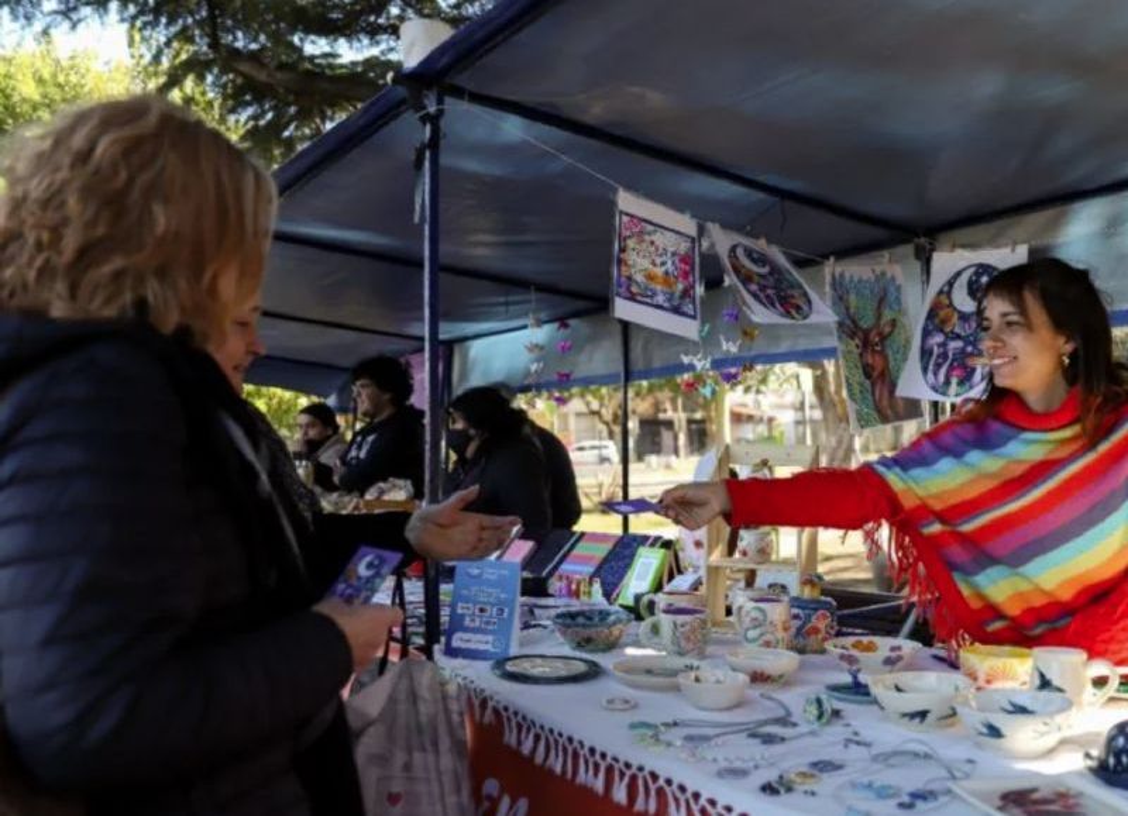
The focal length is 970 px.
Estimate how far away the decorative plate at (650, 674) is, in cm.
172.9
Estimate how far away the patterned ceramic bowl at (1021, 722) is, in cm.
128.1
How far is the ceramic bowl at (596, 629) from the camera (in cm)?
196.6
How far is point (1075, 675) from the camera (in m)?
1.43
